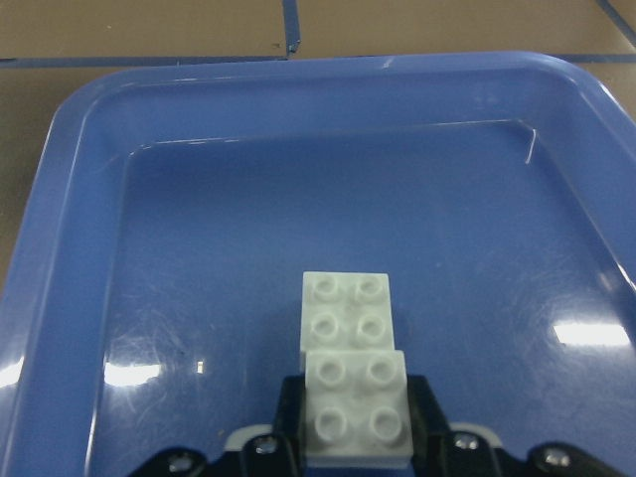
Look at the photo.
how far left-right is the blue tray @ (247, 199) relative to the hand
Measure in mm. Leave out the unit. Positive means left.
47
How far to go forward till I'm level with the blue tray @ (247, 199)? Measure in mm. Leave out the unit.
66
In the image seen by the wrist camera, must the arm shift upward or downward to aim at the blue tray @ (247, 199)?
up
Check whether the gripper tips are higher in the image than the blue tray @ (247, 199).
no
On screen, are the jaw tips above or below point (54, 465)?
above
